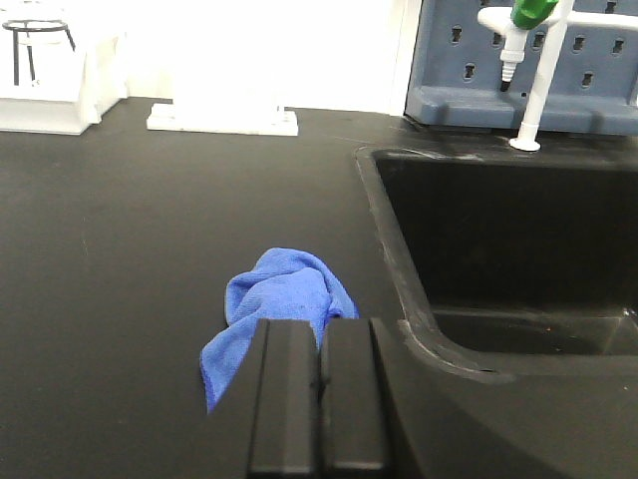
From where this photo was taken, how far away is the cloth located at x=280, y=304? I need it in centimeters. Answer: Maybe 28.6 centimeters.
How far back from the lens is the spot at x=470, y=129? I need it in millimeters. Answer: Depth: 798 millimeters.
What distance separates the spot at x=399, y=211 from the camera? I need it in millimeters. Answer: I'd estimate 738 millimeters.
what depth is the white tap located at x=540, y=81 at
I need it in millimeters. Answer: Estimated at 704 millimeters.
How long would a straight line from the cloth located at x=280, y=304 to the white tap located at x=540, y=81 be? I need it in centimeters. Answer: Estimated: 58.9 centimeters.
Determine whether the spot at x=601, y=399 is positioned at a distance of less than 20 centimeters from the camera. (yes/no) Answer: No.
